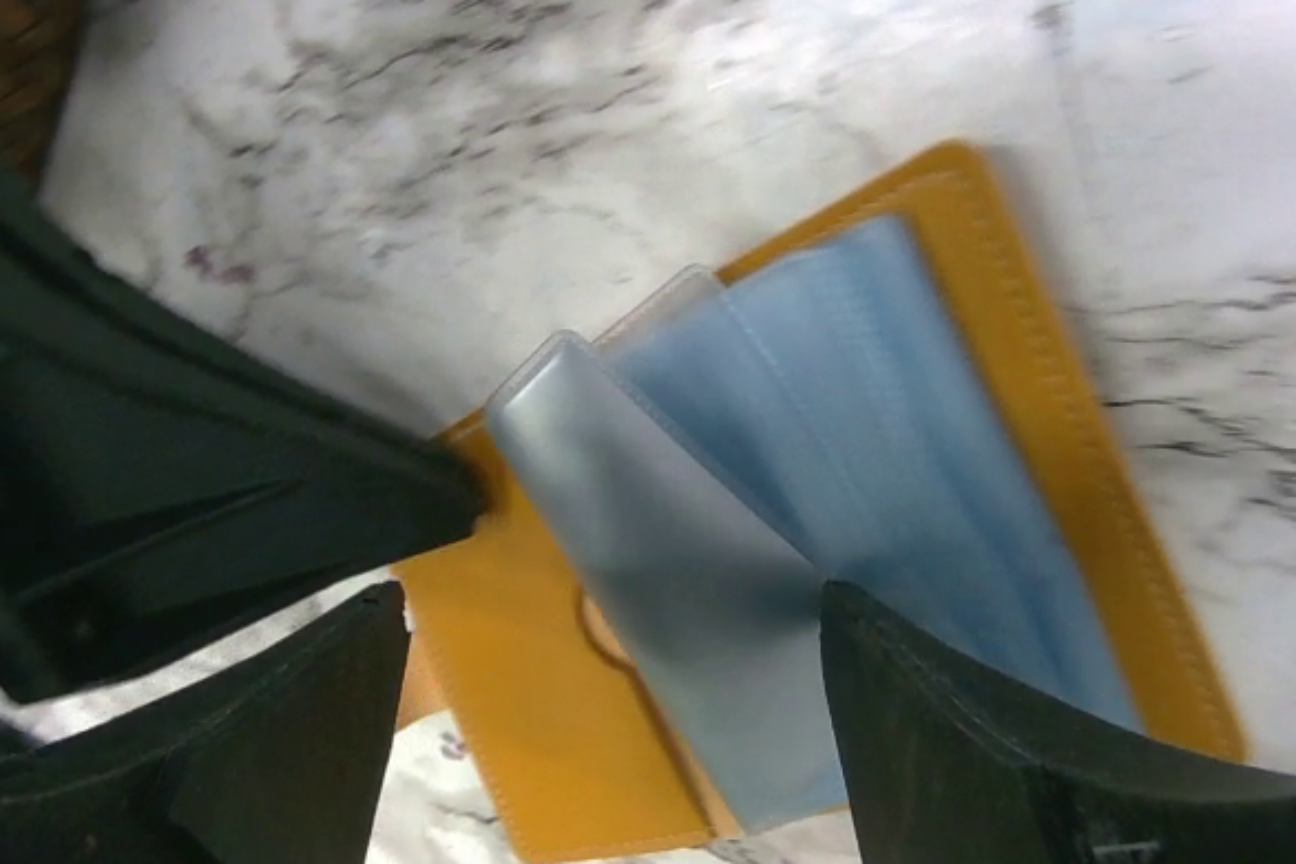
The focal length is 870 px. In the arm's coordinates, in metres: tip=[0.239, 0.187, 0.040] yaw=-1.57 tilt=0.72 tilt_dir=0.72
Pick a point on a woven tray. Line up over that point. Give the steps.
Woven tray: pixel (5, 9)
Where the gripper would land: (622, 594)
Offset right in the image ≈ -0.150 m
Offset up in the image ≈ 0.106 m
Image right, in the arm's axes = (cos(yaw), sin(yaw)) = (cos(-1.57), sin(-1.57)) = (0.001, -1.000)
Image up, in the arm's axes = (-sin(yaw), cos(yaw)) = (1.000, 0.001)
Move = offset right × image right + offset up × image up = -0.150 × (0.001, -1.000) + 0.106 × (1.000, 0.001) = (0.106, 0.150) m
Target = tip + move = (0.239, 0.187) + (0.106, 0.150) = (0.345, 0.337) m
Distance to move = √(0.106² + 0.150²) = 0.184 m
Lined up before moving (within 0.02 m)? 0.184 ≥ 0.02, so no
